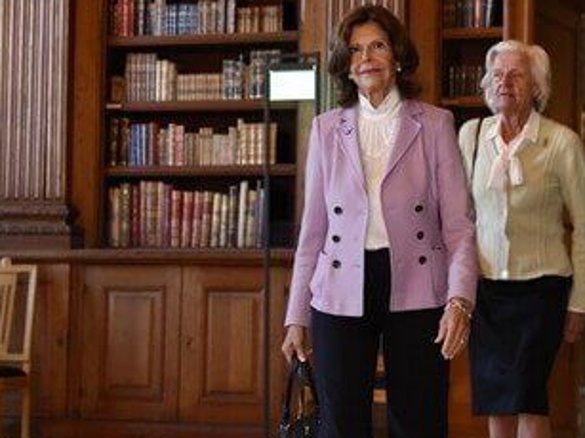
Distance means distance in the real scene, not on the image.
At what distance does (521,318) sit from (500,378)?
6.6 inches

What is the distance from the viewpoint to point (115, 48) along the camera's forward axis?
28.4ft

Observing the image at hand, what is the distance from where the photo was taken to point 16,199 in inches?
331

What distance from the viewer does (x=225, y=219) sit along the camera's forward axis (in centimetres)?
822

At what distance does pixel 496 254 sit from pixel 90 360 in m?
3.97

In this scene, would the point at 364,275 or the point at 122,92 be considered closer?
the point at 364,275

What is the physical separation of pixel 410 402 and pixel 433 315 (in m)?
0.20

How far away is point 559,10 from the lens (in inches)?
323

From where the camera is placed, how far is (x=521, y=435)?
4.54 metres

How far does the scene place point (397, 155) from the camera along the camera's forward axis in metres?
3.74

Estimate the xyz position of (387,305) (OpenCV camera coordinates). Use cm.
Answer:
(21, 19, 373)

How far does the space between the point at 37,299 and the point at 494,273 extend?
13.3 feet

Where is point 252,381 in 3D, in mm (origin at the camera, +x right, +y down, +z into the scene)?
(-181, 746, 7967)

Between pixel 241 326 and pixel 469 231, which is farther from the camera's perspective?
pixel 241 326

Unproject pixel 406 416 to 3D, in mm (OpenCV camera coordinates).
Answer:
(248, 429, 3754)

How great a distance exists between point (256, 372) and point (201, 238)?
73cm

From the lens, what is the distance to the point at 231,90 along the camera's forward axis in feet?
27.2

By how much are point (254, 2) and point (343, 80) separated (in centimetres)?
468

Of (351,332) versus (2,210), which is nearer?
(351,332)

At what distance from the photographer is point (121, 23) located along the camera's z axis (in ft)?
28.0

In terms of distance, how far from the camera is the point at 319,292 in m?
3.72
